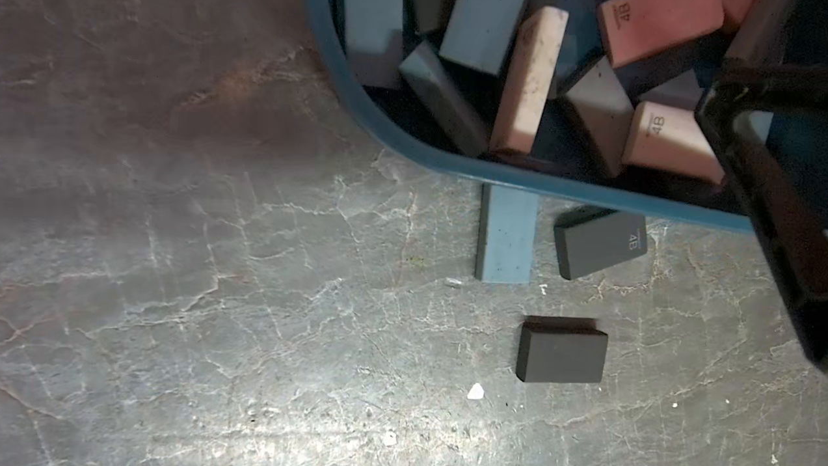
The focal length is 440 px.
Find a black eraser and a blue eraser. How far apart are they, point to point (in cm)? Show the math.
Black eraser: at (561, 349), depth: about 21.8 cm
Blue eraser: at (506, 241), depth: about 20.1 cm
Offset across the image: about 5.8 cm
Depth offset = 21.8 - 20.1 = 1.7 cm
Total distance = sqrt(offset across the image^2 + depth offset^2) = sqrt(5.8^2 + 1.7^2) = 6.0 cm
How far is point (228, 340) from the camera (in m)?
0.19
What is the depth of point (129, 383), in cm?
18.4
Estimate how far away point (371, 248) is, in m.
0.20
